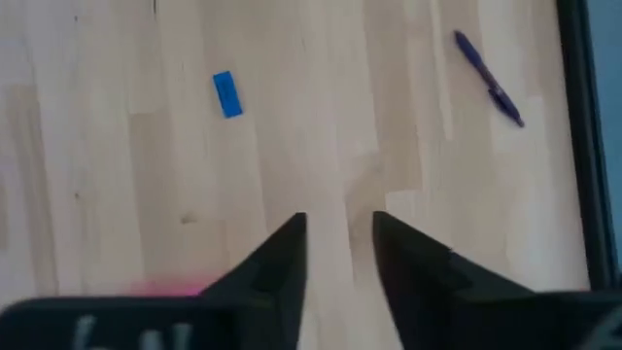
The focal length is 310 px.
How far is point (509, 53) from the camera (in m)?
0.381
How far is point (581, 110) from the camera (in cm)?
37.2
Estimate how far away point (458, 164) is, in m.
0.375
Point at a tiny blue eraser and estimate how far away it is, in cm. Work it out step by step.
Pixel: (224, 78)
Endpoints: (221, 73), (234, 116)
Span in the image = sqrt((234 - 221)**2 + (116 - 73)**2) = 45 px
Actual span ~ 5.1 cm
Distance from the camera = focal length * actual span / span in the image = 310 * 5.1 / 45 = 35.1 cm
